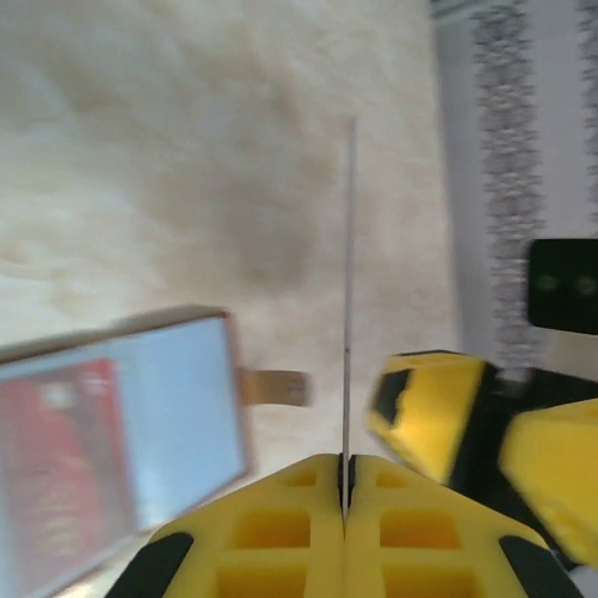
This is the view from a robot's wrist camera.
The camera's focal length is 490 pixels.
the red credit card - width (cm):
5
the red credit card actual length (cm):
9
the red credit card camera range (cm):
20
